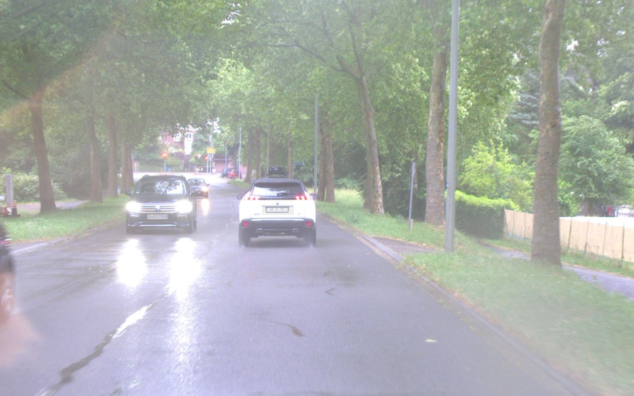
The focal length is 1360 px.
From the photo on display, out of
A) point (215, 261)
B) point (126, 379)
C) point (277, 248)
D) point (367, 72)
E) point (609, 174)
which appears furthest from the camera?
point (609, 174)

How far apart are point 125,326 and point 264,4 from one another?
39.7 meters

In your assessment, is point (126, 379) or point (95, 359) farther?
point (95, 359)

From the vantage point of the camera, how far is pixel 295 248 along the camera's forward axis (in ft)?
96.2

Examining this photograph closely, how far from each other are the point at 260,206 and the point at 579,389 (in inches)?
803

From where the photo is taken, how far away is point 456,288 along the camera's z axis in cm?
1854

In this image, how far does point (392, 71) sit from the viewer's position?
49143 millimetres

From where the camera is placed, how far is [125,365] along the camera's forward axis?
11.0 meters

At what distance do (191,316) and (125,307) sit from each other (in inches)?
43.0

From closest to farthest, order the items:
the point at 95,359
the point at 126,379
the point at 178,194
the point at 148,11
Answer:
the point at 126,379, the point at 95,359, the point at 178,194, the point at 148,11

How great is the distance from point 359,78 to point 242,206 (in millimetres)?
28155

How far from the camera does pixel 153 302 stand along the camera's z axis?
54.8 ft

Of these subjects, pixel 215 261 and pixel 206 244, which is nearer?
pixel 215 261

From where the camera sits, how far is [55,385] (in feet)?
33.1

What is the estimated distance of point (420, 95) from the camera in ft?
188

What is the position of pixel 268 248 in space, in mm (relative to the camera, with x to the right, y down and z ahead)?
(-1048, 1103, 29620)

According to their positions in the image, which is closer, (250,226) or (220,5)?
(250,226)

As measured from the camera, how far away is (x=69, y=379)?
34.6ft

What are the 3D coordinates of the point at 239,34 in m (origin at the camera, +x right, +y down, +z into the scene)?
(-2.85, -6.03, 50.34)

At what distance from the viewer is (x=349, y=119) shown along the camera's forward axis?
7263cm

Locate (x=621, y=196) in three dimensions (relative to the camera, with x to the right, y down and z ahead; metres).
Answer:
(16.12, -0.07, 71.65)

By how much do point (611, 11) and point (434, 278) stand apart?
1848 centimetres

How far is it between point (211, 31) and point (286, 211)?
23.9 m
